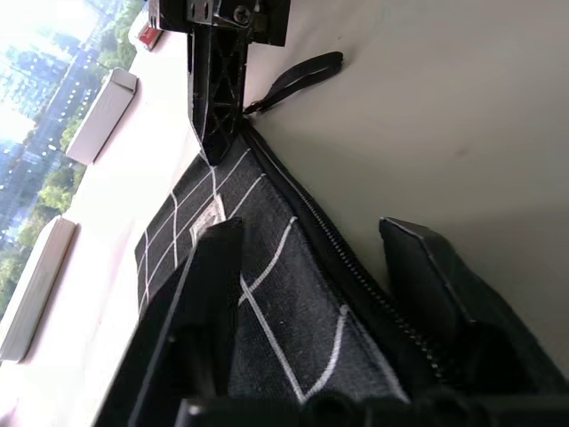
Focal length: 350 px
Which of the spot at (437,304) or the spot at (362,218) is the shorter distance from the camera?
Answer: The spot at (437,304).
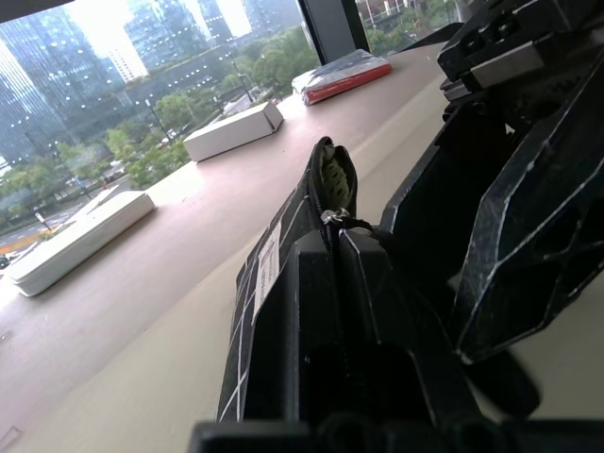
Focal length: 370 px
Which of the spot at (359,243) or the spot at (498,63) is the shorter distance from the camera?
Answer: The spot at (359,243).
